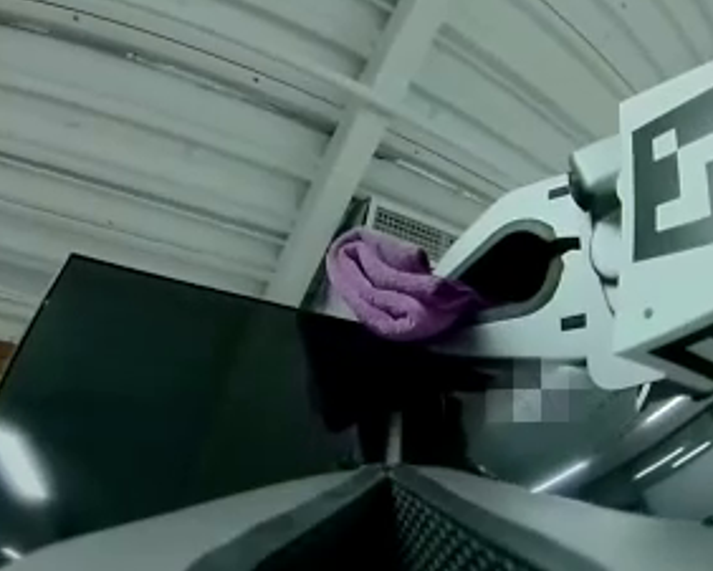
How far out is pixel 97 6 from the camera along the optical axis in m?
0.872

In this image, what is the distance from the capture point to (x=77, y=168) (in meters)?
1.157

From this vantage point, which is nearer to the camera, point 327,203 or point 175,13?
point 175,13

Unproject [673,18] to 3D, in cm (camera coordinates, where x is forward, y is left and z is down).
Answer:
(117.6, -141.8, -121.2)

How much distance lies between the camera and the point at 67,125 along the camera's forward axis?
42.06 inches

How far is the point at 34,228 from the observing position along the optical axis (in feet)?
4.035

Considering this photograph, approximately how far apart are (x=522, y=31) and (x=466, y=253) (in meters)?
1.445

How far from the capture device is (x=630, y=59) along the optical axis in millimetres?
1277

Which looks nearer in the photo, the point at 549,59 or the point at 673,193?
the point at 673,193

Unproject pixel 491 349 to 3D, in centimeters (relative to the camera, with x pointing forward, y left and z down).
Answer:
(17.0, -6.3, 3.0)

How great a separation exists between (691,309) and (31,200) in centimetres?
173.0

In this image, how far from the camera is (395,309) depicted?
0.562 feet

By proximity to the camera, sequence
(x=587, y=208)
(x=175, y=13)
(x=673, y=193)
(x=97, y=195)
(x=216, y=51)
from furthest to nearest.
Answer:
(x=97, y=195), (x=216, y=51), (x=175, y=13), (x=587, y=208), (x=673, y=193)

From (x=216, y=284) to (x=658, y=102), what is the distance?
1.621m

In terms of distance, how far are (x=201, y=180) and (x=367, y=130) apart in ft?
2.074

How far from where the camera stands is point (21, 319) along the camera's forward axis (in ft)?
3.616

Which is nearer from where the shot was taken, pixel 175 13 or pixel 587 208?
pixel 587 208

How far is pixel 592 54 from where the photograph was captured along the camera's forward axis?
125.2 centimetres

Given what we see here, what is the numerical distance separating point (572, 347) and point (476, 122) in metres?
1.450

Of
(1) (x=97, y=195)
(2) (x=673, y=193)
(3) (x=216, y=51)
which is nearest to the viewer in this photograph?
(2) (x=673, y=193)

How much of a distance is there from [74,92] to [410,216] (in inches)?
48.05

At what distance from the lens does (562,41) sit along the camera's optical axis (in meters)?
1.211

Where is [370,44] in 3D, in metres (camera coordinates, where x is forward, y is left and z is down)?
(1.133, -0.039, -0.802)
